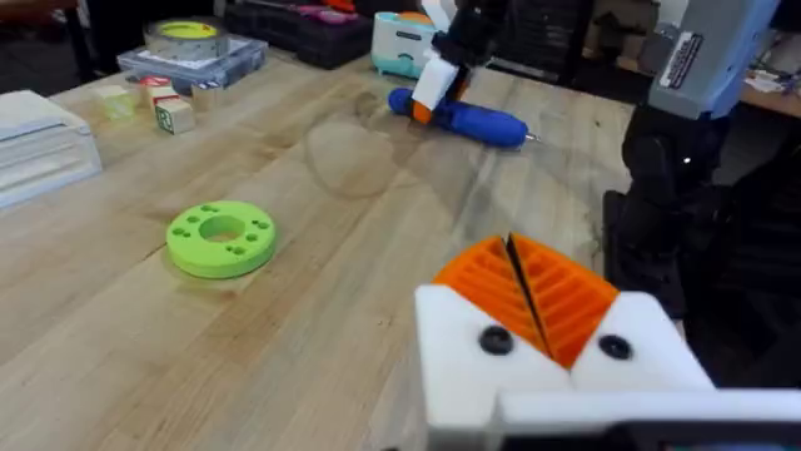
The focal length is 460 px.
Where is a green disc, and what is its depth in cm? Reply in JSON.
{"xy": [220, 233], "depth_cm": 41.2}
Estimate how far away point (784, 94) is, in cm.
114.3
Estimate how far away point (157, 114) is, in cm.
54.9
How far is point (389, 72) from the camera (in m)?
0.800
